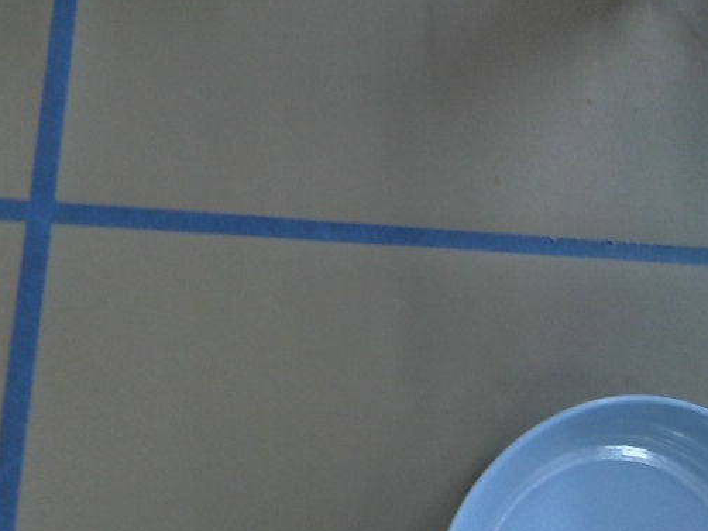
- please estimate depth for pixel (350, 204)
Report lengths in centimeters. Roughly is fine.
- 31 centimeters
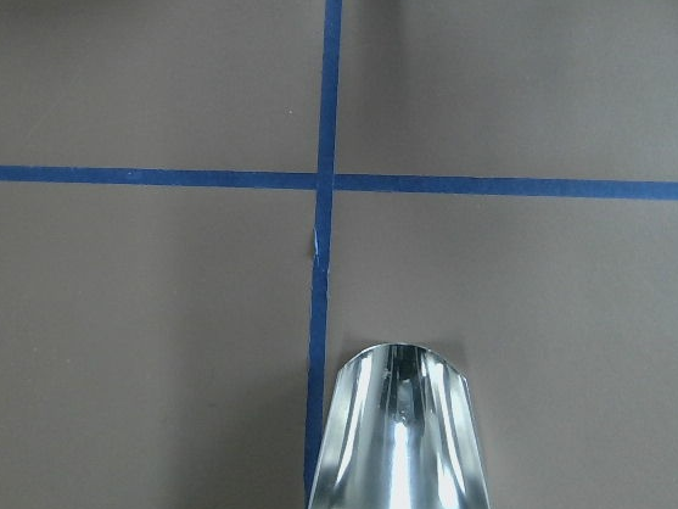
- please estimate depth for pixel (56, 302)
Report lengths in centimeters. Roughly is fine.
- 35 centimeters
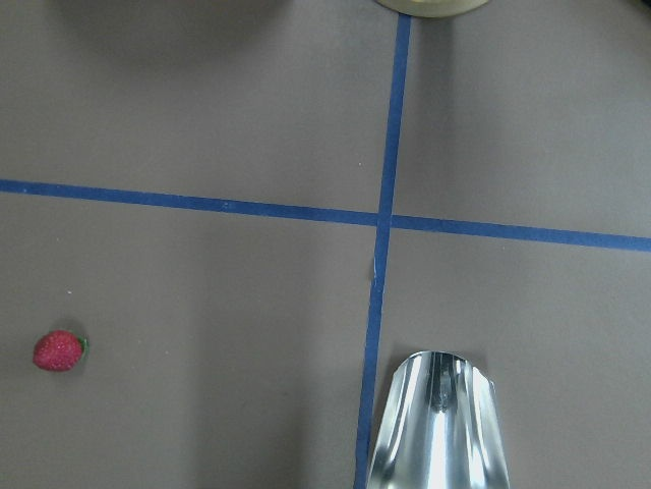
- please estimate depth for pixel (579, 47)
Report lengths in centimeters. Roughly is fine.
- 35 centimeters
